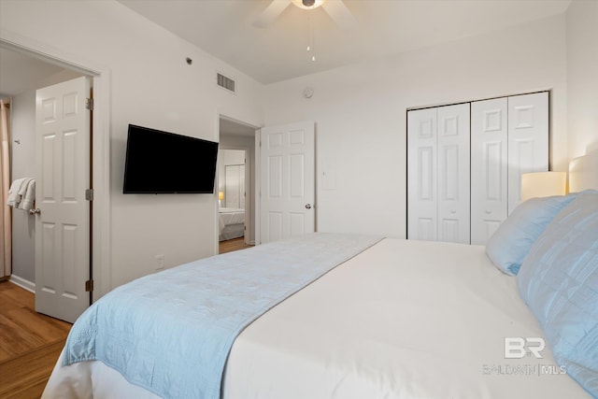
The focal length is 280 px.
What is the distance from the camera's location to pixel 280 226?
4105 millimetres

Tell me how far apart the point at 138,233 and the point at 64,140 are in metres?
1.06

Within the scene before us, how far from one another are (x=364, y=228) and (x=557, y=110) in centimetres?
224

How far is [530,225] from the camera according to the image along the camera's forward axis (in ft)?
4.45

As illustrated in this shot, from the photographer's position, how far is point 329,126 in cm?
384

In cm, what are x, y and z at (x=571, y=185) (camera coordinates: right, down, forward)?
(214, -11, 221)

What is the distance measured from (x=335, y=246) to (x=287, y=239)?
44 cm

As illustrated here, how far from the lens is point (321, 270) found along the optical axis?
1.40 m

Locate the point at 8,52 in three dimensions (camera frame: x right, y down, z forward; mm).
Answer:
(-2995, -1514, 2896)

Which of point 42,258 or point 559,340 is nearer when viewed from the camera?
point 559,340

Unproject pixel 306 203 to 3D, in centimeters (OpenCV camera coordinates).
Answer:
(10, 5, 392)

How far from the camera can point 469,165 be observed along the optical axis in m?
3.07

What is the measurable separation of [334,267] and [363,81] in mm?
2914

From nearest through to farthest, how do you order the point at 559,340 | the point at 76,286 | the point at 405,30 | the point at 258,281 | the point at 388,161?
the point at 559,340 < the point at 258,281 < the point at 76,286 < the point at 405,30 < the point at 388,161

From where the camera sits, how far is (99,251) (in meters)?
2.40

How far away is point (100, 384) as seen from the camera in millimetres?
1091

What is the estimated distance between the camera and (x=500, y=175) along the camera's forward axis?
292cm

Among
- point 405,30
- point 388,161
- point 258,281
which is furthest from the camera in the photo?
point 388,161

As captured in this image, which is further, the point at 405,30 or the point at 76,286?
the point at 405,30

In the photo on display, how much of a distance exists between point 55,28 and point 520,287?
3279mm

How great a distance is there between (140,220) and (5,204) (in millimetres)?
2521

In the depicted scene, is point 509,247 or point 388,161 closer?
point 509,247

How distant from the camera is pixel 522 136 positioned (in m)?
2.84
